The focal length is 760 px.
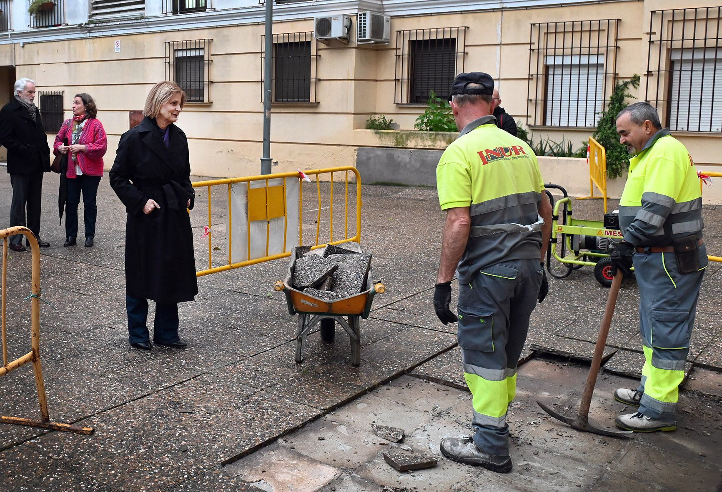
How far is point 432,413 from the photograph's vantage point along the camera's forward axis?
455cm

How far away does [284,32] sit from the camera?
17281mm

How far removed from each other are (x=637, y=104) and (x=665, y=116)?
9292 millimetres

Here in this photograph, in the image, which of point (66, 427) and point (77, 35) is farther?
point (77, 35)

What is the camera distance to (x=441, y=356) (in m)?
5.52

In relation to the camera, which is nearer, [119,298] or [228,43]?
[119,298]

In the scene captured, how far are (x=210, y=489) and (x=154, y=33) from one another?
1774 cm

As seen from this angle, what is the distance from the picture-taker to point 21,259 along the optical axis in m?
8.49

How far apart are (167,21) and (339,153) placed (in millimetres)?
6279

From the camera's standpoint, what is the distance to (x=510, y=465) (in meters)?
3.85

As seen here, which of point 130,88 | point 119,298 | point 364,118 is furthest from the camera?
point 130,88

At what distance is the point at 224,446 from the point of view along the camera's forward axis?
4012mm

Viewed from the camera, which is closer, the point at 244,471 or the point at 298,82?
the point at 244,471

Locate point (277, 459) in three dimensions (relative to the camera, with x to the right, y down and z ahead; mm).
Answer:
(-433, 1111, 3934)

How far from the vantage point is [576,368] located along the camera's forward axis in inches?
213

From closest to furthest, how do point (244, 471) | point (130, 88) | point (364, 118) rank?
point (244, 471)
point (364, 118)
point (130, 88)

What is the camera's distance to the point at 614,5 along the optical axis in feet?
44.1

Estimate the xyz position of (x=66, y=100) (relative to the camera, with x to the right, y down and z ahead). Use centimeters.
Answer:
(-840, -416, 2159)

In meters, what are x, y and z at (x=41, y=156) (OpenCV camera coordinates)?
(-3.81, -1.07, 9.01)

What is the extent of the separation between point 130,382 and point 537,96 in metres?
11.4

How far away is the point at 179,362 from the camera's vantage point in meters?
5.30

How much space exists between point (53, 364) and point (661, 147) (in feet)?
13.7

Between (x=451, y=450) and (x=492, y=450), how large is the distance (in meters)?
0.23
